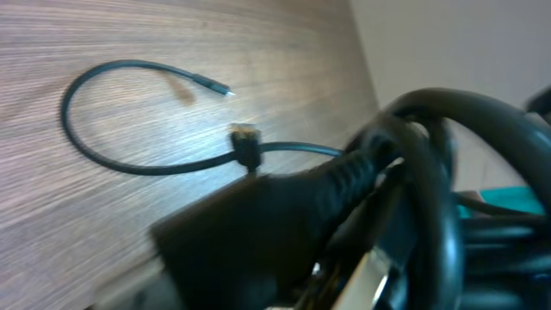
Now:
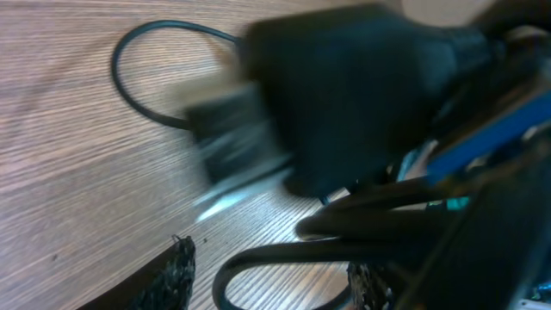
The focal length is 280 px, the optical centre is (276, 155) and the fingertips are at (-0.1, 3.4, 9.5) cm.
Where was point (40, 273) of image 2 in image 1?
out of view
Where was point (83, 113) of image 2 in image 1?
[34, 160]
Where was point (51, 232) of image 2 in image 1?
[0, 288]
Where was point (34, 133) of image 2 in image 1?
out of view
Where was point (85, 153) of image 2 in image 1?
[37, 201]
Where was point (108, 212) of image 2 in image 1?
[63, 260]
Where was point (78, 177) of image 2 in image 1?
[30, 227]
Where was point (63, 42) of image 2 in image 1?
[10, 90]
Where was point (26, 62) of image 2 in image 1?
out of view
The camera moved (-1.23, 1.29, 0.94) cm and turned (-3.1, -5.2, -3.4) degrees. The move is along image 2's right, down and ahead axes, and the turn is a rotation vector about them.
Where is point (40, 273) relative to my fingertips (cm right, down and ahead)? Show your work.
In image 1: out of view, so can't triangulate
Depth: about 16.9 cm
Right of the camera: about -14.4 cm
Down from the camera: about 7.2 cm
From the fingertips = (right, down, depth) - fingertips = (-14.4, 7.2, 16.9) - (-0.1, 3.4, 9.5) = (-14.3, 3.8, 7.4) cm
Would the fingertips close on that exact spot? no
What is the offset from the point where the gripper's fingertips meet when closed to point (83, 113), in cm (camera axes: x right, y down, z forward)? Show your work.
In image 1: (34, 160)
Lens distortion: small
Corrected for the turn = (34, 160) rotated by (3.1, 5.2, 3.4) degrees = (75, 132)
Parallax in y = 132 - 113 = 19 px
Pixels from centre = 132 - 155 = -23 px
Depth = (focal length * move down - pixels from centre * move ahead) / parallax = (280 * 1.29 - (-23) * 0.94) / 19 = (361.2 - (-21.62)) / 19 = 382.82 / 19 = 20.1 cm
Right of the camera = (x - centre x) * depth / focal length = (83 - 276) * 20.1 / 280 = -13.9 cm
Down from the camera = (y - centre y) * depth / focal length = (113 - 155) * 20.1 / 280 = -3.0 cm
From the fingertips = (right, down, depth) - fingertips = (-13.9, -3.0, 20.1) - (-0.1, 3.4, 9.5) = (-13.8, -6.4, 10.6) cm
Would the fingertips close on that exact spot? no
